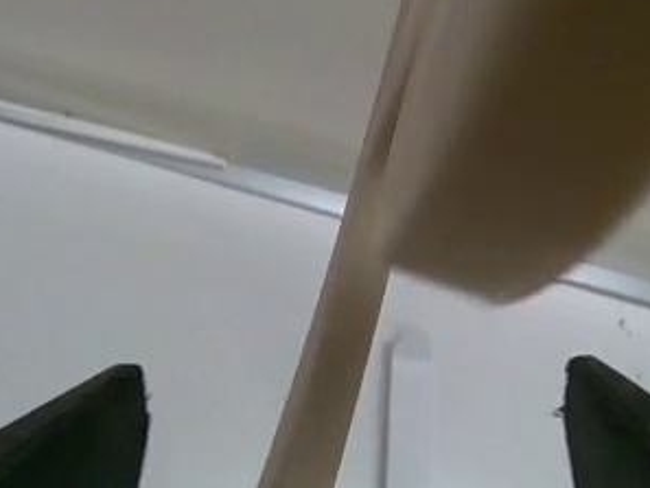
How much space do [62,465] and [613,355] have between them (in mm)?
626

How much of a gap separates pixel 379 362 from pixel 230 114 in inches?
8.68

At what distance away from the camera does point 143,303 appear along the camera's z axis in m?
0.634

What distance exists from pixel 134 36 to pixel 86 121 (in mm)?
110

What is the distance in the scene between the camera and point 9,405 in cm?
58.7

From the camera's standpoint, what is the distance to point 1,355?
601mm

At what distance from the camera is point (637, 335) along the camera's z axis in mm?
690

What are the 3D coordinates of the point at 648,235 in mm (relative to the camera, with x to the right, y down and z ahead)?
(259, -7, 676)

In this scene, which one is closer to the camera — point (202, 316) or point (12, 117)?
point (202, 316)

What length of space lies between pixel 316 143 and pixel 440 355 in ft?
0.624

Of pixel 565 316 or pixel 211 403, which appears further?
pixel 565 316

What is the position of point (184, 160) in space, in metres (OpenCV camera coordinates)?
(-0.110, -0.066, 0.698)

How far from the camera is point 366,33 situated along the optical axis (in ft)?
1.828

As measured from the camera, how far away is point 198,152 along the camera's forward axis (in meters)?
0.705

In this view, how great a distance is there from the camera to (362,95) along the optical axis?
613 millimetres

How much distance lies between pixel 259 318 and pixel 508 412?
7.82 inches

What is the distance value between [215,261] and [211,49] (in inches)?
6.13

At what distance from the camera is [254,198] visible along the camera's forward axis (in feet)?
2.258

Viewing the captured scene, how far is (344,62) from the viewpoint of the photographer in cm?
58.6

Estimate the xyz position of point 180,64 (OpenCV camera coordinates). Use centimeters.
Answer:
(-10.3, -12.9, 63.4)
